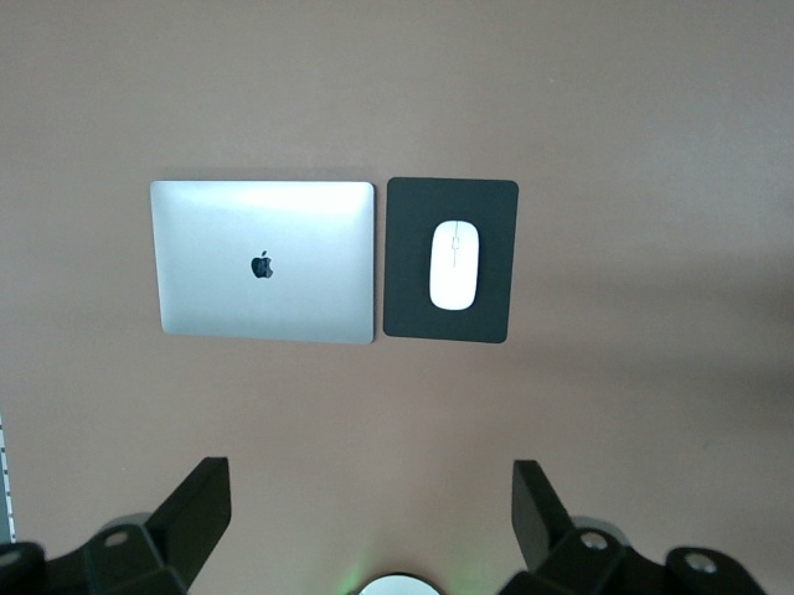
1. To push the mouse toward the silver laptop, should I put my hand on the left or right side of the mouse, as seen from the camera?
right
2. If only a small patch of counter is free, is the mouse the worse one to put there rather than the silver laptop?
no
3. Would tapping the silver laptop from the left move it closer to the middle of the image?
yes
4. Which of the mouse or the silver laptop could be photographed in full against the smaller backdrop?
the mouse
